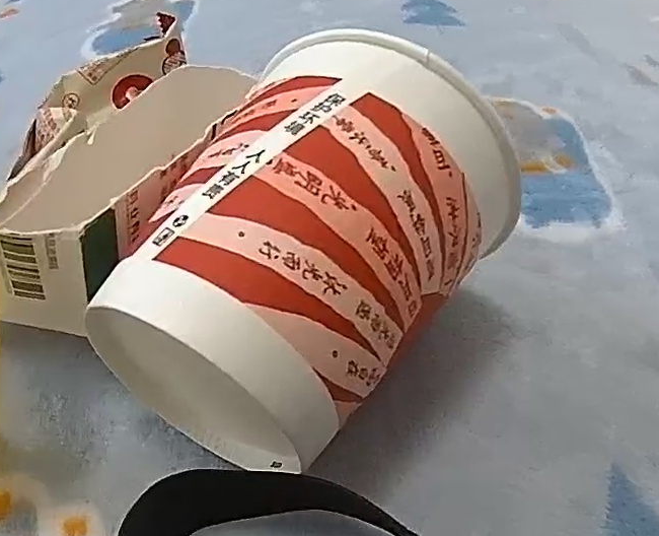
Query: Give me the range from the camera to the torn carton located at x=90, y=198. (in cm) Digits only.
Result: 13.1
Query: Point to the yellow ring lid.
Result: No yellow ring lid visible.
Query: From this vantage point, how far off is the tipped red-and-white paper cup located at x=304, y=270? (in cm) Digits only.
Result: 10.3
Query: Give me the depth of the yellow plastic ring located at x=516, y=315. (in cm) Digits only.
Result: Not in frame.
